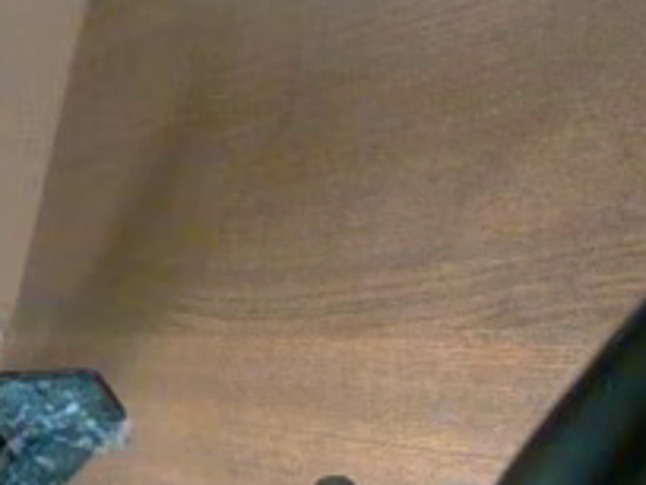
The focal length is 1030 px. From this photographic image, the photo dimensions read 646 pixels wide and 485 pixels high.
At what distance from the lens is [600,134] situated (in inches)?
18.80

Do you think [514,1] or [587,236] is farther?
[514,1]

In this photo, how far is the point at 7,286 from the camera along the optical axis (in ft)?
3.319

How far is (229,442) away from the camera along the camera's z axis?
2.198 feet

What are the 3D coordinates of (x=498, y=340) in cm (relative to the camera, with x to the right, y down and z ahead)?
(8.7, 4.7, 50.1)

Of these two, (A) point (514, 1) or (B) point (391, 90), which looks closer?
(A) point (514, 1)

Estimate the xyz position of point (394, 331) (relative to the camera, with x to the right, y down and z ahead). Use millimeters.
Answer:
(40, 47, 564)

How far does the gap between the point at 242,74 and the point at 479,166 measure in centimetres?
29.1

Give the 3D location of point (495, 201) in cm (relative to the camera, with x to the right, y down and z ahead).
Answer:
(9.0, -2.2, 52.4)

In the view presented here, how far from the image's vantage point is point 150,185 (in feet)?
2.807

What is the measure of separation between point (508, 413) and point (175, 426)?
30.9cm

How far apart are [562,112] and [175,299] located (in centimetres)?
37.0

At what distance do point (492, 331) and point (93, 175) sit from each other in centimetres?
54.0

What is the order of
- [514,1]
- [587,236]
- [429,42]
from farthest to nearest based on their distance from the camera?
1. [429,42]
2. [514,1]
3. [587,236]

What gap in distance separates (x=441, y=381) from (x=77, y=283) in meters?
0.481

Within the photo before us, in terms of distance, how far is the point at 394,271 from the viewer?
0.577m

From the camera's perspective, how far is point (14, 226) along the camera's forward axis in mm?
1020

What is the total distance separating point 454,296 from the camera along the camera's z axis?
20.99 inches

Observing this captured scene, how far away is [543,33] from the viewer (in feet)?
1.716

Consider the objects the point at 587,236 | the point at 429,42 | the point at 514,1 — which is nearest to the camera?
the point at 587,236

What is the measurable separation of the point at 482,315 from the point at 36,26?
0.692 meters

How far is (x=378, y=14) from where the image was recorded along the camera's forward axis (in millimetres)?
650
